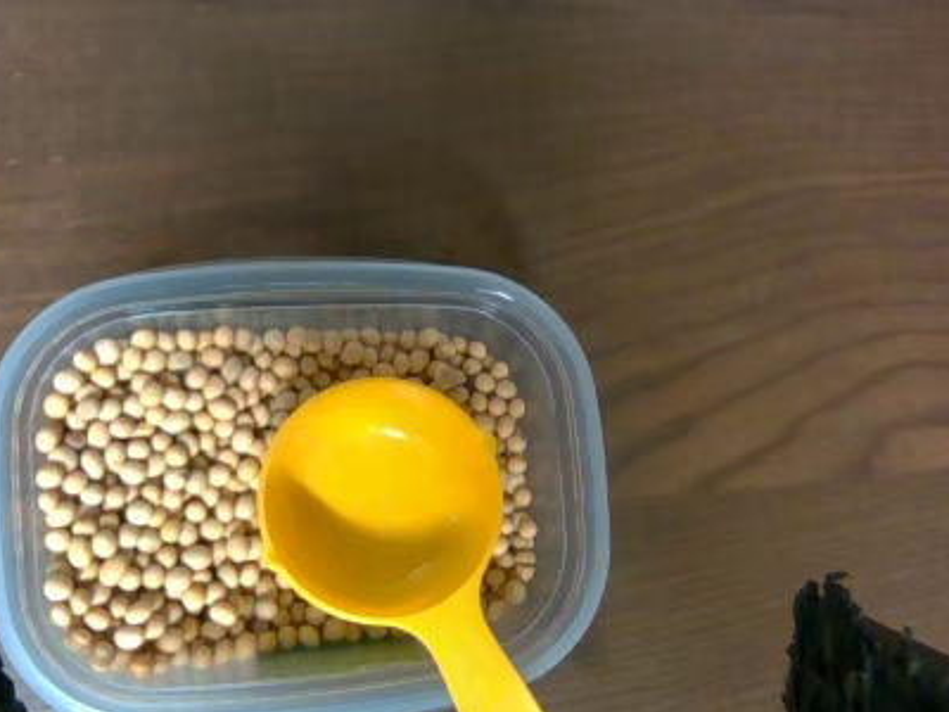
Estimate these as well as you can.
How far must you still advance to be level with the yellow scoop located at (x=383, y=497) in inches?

4.4 inches

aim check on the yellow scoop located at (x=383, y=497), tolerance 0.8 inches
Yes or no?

no

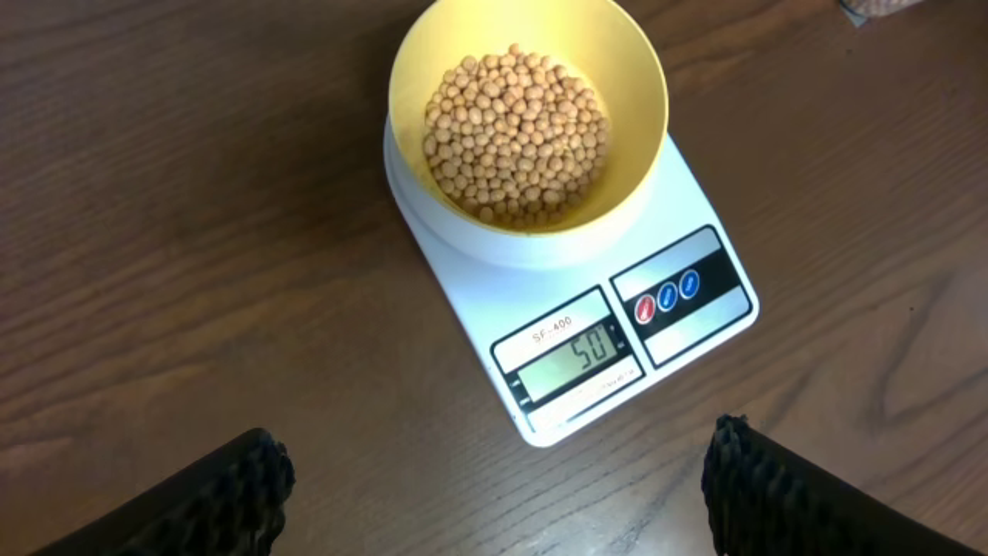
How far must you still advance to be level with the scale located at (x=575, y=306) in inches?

6.3 inches

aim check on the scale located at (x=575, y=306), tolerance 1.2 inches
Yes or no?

no

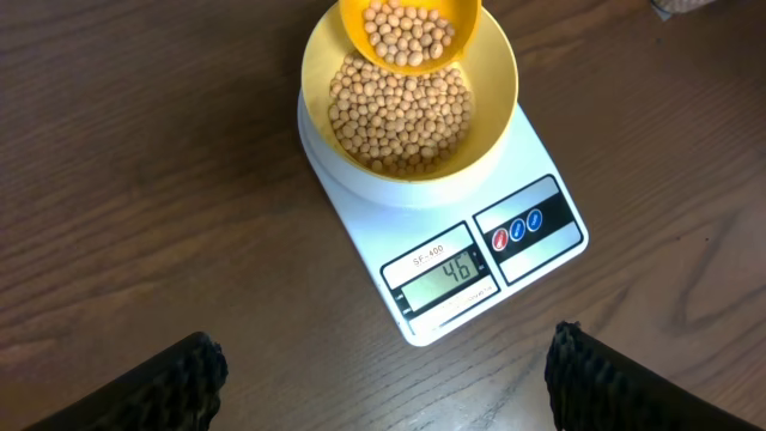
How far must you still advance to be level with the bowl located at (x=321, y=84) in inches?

6.7 inches

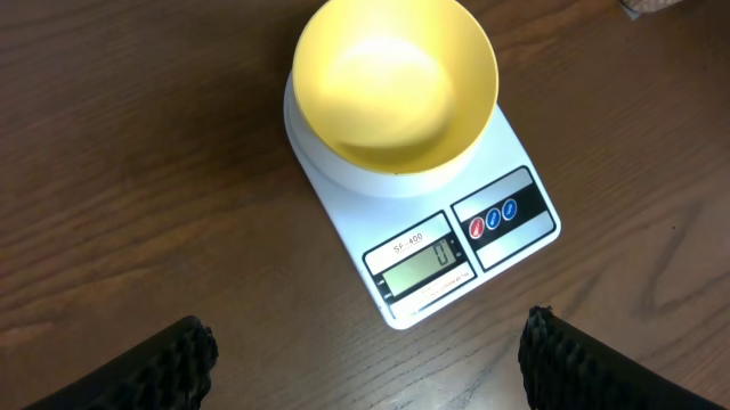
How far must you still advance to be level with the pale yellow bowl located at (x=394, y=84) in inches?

7.7 inches

